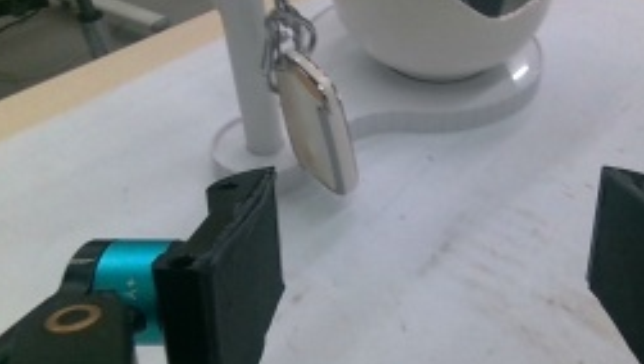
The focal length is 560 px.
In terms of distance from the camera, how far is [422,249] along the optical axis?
26.3 cm

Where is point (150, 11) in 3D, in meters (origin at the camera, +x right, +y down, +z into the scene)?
(-0.497, -0.500, 1.723)

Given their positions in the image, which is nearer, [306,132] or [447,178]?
[306,132]

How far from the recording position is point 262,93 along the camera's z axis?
0.286m

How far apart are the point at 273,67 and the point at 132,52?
23.2 cm

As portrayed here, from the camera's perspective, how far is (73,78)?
430mm

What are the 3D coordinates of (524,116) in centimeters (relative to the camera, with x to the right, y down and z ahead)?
(12.8, -4.1, 34.0)

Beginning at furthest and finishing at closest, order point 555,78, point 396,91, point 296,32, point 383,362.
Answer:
point 555,78 > point 396,91 > point 296,32 > point 383,362

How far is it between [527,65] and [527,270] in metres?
0.166

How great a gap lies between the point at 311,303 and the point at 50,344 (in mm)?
185

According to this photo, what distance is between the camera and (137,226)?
287mm

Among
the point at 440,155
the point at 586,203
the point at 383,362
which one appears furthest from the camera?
the point at 440,155

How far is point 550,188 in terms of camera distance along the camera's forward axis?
291 millimetres

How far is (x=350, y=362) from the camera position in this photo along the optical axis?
0.730 feet

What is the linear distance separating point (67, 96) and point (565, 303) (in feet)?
1.134

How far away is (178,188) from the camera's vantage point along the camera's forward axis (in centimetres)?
30.6

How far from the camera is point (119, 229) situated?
0.940ft

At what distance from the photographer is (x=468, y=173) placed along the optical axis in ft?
0.994

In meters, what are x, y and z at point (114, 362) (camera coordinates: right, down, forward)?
(-0.022, 0.020, 0.063)

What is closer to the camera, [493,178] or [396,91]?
[493,178]

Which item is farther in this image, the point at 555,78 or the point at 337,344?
the point at 555,78

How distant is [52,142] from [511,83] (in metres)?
0.277
